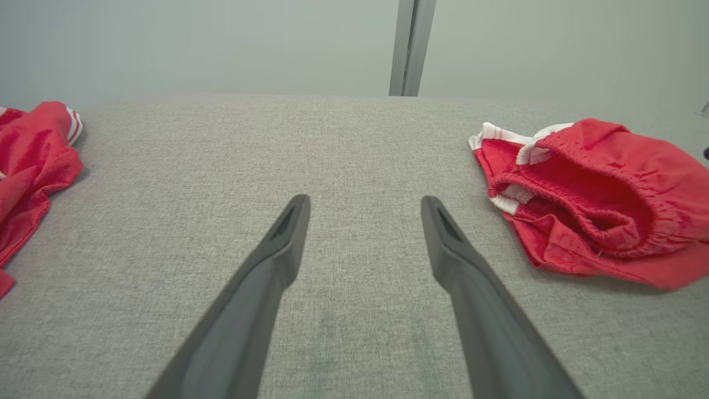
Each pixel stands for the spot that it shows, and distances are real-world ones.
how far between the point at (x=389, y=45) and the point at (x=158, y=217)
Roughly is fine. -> 23 in
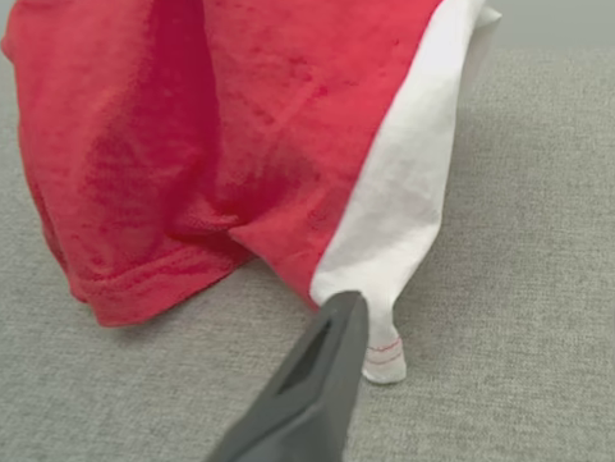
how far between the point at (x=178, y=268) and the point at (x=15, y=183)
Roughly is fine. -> 6 in
